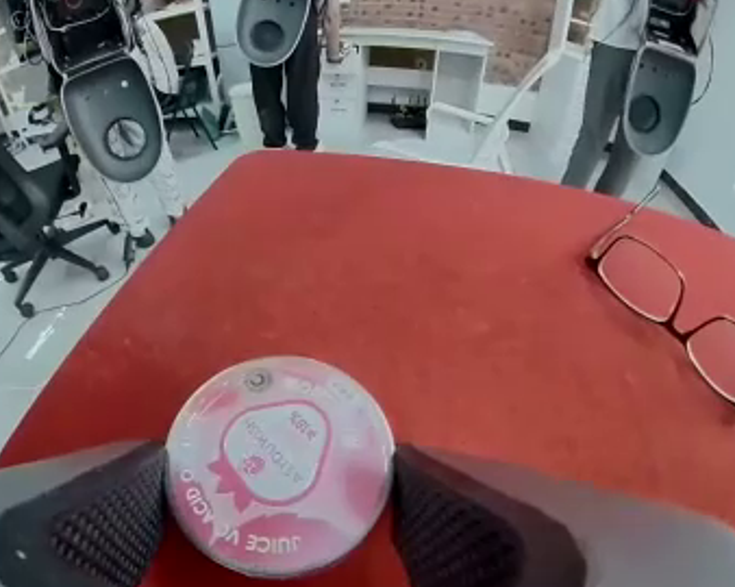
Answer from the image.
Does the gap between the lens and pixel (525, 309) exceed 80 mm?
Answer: yes
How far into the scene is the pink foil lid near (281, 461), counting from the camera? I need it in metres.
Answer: 0.076 m
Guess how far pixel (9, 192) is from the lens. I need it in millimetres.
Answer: 692 mm
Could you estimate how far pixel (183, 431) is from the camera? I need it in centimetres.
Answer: 7.8 cm
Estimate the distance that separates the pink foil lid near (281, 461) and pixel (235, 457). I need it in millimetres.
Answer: 12 mm
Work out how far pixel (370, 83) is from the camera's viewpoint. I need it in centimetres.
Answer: 250.4 cm
